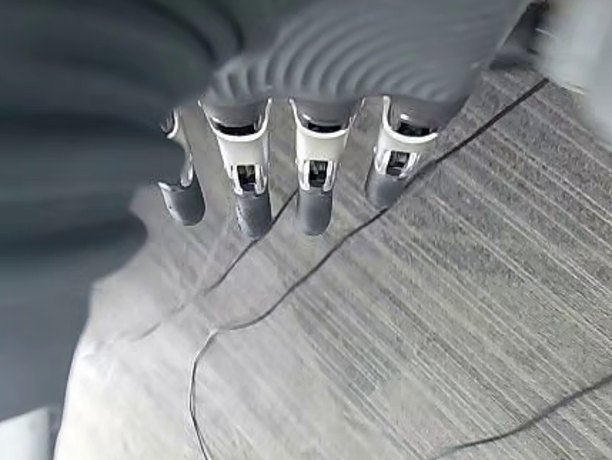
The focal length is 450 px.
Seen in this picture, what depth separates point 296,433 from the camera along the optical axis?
95.3 centimetres

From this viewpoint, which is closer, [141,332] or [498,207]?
[498,207]

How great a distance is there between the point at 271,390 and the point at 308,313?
0.229m

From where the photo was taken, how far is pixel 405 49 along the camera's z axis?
103 mm

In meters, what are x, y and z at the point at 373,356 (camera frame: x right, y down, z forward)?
(0.124, 0.233, 0.816)

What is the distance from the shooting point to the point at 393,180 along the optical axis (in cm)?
18.3

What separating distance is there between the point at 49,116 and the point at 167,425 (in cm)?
135.6

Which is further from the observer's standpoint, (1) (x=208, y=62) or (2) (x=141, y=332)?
(2) (x=141, y=332)

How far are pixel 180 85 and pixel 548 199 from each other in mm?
653

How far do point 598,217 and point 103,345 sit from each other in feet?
4.196

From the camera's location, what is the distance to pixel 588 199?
0.609 meters

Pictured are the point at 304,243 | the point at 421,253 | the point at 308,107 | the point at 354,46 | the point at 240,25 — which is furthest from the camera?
the point at 304,243

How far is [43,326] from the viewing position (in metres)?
0.062

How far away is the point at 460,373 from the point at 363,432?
0.811 ft

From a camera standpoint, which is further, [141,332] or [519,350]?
[141,332]

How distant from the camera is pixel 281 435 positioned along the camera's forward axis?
0.981m

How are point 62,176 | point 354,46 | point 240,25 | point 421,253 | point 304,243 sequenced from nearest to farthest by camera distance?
point 62,176 < point 240,25 < point 354,46 < point 421,253 < point 304,243

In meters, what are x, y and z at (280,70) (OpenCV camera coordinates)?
(-0.006, -0.035, 0.106)

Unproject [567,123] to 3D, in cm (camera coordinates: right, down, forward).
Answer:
(32.3, -12.8, 60.8)

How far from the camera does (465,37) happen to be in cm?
10.3

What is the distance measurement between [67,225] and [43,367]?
0.073 ft

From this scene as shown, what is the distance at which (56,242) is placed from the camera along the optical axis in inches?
2.38

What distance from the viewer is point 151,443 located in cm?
129.6
